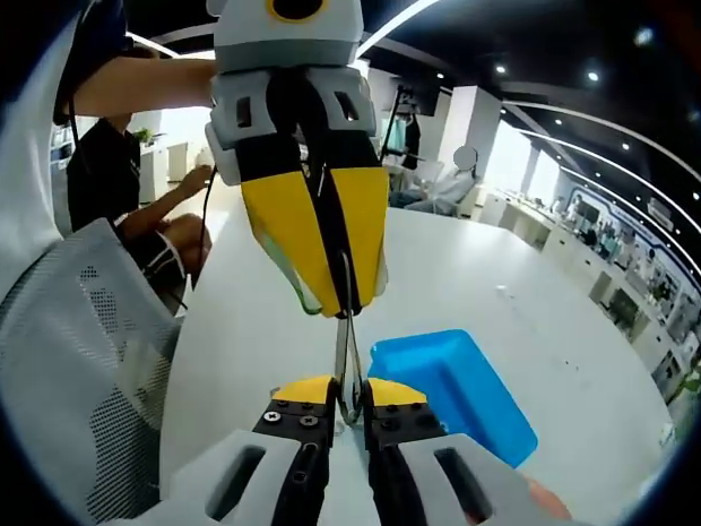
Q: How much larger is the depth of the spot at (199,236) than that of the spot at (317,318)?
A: about 45.0 centimetres
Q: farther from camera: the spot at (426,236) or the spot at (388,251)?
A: the spot at (426,236)
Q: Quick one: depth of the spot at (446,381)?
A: about 23.7 centimetres
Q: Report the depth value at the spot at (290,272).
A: about 7.3 centimetres
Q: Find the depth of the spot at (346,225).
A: about 7.8 centimetres
